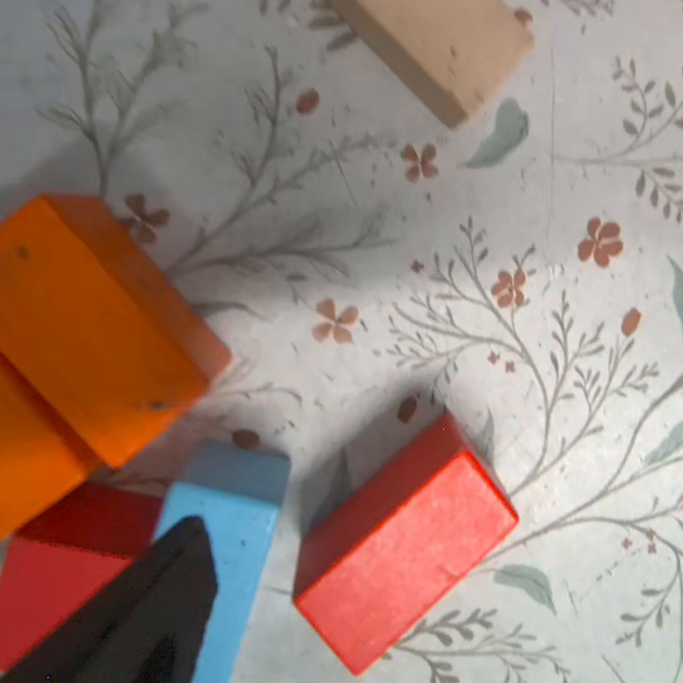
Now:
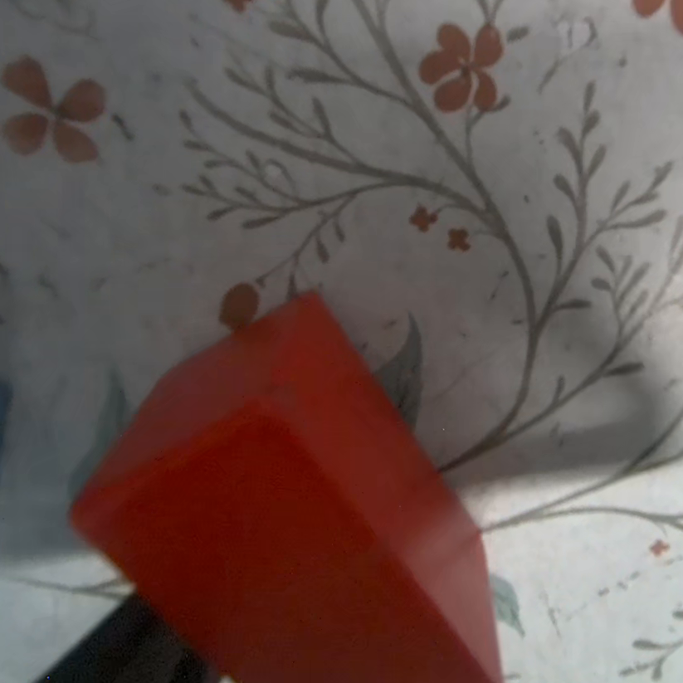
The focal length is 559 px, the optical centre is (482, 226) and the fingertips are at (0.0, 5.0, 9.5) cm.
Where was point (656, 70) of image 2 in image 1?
[591, 282]
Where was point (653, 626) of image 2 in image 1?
[631, 602]
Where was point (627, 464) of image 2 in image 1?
[602, 488]
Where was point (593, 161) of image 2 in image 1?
[568, 324]
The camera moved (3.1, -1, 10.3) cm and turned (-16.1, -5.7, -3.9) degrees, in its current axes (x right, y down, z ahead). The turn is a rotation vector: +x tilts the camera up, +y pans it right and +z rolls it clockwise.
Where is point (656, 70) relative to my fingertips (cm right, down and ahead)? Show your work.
Match in image 1: (591, 282)
Lens distortion: small, but non-square pixels can throw off triangulation
Estimated depth ≈ 8.6 cm
Right of the camera ≈ 2.7 cm
Down from the camera ≈ -2.2 cm
Offset = (right, down, depth) - fingertips = (2.7, -2.2, 8.6) - (0.0, 5.0, 9.5) = (2.7, -7.2, -0.9) cm
Between the fingers? no
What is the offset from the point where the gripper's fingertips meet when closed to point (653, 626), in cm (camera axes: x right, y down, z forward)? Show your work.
Match in image 1: (631, 602)
Lens distortion: small
Without the rotation = (631, 602) rotated by (16.1, 5.7, 3.9) degrees = (650, 422)
Disparity in y = 422 - 626 = -204 px
Pixels from centre = 422 - 226 = 196 px
Depth = (focal length × move down - pixels from centre × move ahead) / disparity = (559 × (-1) - 196 × 10.3) / (-204) = (-559 - 2018.8) / (-204) = -2577.8 / (-204) = 12.6 cm
Right of the camera ≈ 3.9 cm
Down from the camera ≈ 8.4 cm
Offset = (right, down, depth) - fingertips = (3.9, 8.4, 12.6) - (0.0, 5.0, 9.5) = (3.9, 3.4, 3.1) cm
Between the fingers? no
